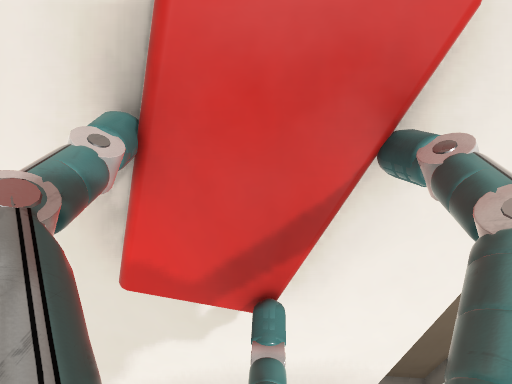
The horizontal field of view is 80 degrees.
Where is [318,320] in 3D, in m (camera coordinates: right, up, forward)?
(0.046, -0.094, 0.223)

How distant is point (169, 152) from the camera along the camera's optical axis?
0.371 feet

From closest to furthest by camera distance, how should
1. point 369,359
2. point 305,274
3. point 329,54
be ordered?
1. point 329,54
2. point 305,274
3. point 369,359

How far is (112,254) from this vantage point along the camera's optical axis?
180mm

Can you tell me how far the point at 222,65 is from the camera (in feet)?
0.310

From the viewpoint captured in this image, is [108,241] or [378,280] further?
[378,280]

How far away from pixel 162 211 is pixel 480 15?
0.140 meters

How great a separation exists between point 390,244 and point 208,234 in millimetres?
106

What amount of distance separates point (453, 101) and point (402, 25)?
54 millimetres

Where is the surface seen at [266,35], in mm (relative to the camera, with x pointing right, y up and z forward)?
(3, 46, 89)

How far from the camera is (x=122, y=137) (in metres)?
0.104

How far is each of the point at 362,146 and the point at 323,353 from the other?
0.207 meters

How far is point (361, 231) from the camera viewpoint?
0.169 meters

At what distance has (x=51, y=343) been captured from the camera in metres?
0.049

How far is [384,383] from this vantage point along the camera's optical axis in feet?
6.364

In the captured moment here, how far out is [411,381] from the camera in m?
1.975

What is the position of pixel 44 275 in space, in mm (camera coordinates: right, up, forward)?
(-39, -15, 57)

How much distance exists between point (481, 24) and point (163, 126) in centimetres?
11.8

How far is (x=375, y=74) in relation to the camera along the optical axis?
97 mm

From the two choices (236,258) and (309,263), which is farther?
(309,263)

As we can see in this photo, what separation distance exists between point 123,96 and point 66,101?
0.024 meters

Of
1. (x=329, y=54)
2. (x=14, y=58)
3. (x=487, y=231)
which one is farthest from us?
(x=14, y=58)

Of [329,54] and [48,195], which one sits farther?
[329,54]
